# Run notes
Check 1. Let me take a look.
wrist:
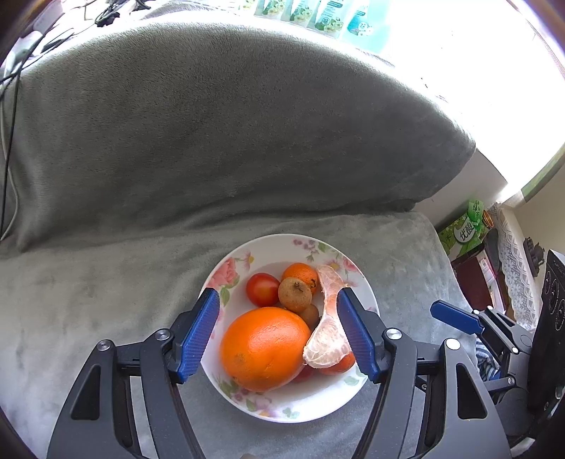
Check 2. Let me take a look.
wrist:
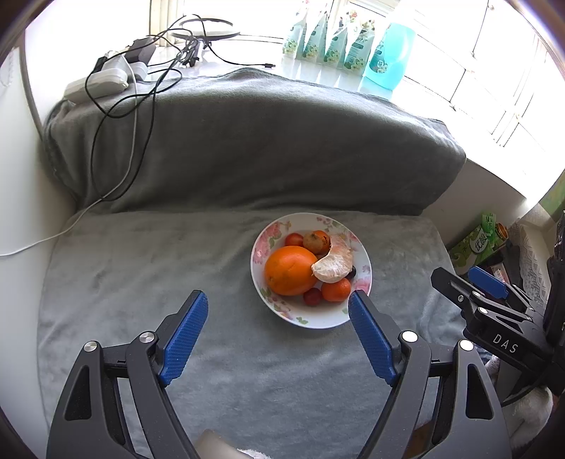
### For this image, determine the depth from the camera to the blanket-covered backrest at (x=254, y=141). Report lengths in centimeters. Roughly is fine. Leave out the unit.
29

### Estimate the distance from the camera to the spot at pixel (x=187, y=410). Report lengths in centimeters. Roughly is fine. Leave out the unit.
19

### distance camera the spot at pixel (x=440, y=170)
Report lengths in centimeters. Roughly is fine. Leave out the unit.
34

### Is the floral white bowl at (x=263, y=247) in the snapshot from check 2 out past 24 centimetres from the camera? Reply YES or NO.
YES

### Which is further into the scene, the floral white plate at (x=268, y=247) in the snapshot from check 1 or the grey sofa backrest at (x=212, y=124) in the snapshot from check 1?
floral white plate

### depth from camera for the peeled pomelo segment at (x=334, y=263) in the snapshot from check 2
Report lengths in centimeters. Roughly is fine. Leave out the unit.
26

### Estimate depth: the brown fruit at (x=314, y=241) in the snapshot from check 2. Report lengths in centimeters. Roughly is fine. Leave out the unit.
29

